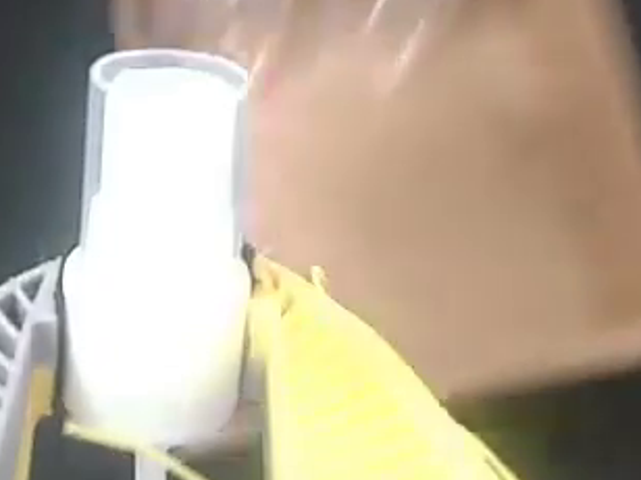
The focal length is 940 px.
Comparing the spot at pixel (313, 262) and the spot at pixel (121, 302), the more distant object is the spot at pixel (313, 262).
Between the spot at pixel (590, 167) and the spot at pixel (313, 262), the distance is 4 inches.
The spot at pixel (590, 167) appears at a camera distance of 14 inches.
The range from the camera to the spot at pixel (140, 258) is 5 inches.
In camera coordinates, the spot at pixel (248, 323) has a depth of 5 inches.
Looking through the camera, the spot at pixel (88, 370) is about 5 inches away.
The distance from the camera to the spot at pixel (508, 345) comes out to 14 inches.
